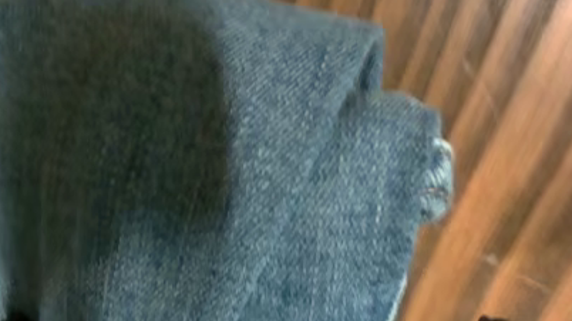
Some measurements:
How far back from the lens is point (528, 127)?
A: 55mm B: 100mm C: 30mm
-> B
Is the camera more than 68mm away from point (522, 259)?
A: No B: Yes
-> B
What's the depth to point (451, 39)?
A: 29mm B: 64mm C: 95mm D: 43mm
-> C
